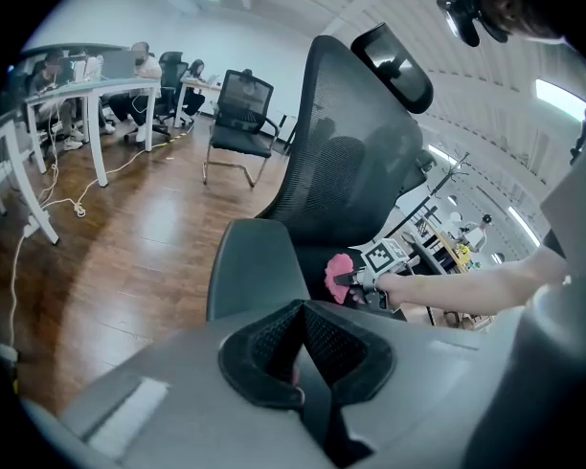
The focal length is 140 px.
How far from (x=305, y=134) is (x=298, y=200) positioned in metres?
0.144

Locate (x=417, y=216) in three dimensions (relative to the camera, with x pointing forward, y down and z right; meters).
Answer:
(3.999, -0.609, 4.288)

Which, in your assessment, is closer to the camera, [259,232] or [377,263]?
[259,232]

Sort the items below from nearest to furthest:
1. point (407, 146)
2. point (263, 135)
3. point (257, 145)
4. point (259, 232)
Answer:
point (259, 232) → point (407, 146) → point (257, 145) → point (263, 135)

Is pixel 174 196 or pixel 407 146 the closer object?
pixel 407 146

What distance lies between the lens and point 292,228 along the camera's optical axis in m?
0.381

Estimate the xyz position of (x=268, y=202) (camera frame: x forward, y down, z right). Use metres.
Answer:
(1.355, -0.307, -0.234)

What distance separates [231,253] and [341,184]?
320mm

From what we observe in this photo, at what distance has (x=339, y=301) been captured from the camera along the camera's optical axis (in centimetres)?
36.2

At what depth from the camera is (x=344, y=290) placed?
362 mm

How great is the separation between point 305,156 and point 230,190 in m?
1.121

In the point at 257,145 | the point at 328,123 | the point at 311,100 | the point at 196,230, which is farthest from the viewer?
the point at 257,145

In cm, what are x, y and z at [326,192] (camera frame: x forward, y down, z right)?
(34.3, -10.3, 8.4)

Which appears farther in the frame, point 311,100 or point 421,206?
point 421,206

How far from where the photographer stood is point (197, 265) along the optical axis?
690mm

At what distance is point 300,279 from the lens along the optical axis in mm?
129

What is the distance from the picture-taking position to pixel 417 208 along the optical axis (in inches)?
56.50

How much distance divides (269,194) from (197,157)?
3.050 ft

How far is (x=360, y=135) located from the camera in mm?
296

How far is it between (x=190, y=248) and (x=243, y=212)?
0.504 meters

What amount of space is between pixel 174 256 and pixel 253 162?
153.1cm

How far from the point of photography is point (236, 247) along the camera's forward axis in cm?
12.3

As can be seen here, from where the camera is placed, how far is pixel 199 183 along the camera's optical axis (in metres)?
1.099
